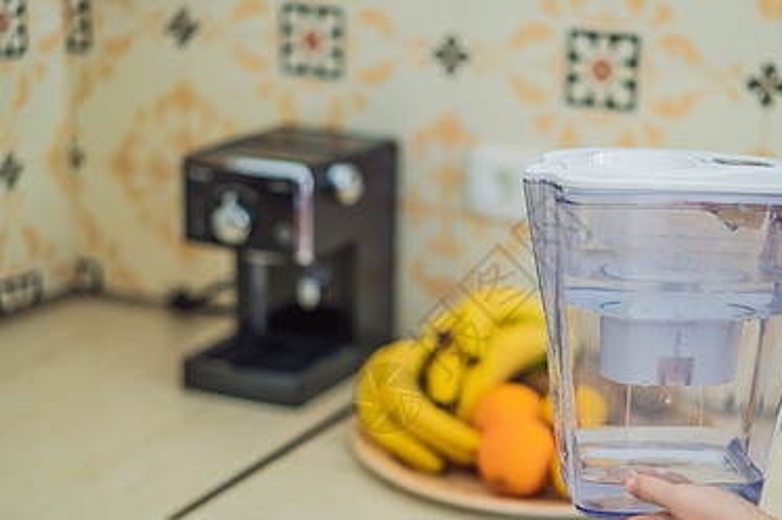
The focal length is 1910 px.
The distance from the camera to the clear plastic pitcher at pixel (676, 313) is 134.4 centimetres.
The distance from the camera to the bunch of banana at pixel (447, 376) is 178.2 centimetres.
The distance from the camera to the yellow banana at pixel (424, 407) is 175.0 centimetres.
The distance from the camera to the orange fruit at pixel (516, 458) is 169.8 centimetres.
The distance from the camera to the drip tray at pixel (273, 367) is 197.0 centimetres.
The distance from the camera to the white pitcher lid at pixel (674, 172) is 133.0 centimetres.
